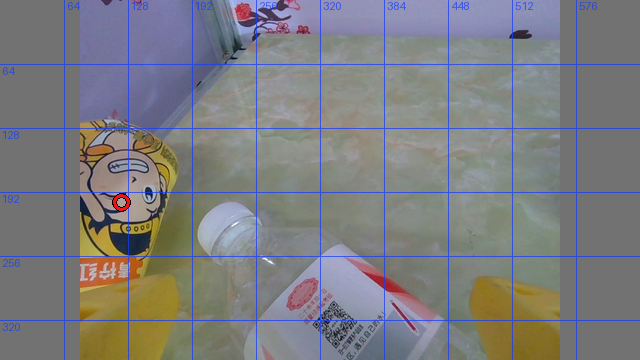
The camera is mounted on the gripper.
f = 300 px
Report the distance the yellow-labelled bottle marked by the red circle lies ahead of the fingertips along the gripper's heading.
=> 0.053 m
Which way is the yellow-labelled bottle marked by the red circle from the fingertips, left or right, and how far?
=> Left by 0.103 m
